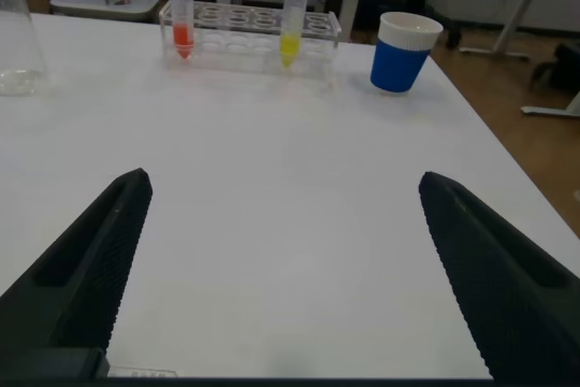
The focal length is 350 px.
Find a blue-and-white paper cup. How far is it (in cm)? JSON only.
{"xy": [408, 31], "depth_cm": 42.2}
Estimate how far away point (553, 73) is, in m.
2.354
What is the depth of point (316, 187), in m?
0.341
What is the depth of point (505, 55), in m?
2.746
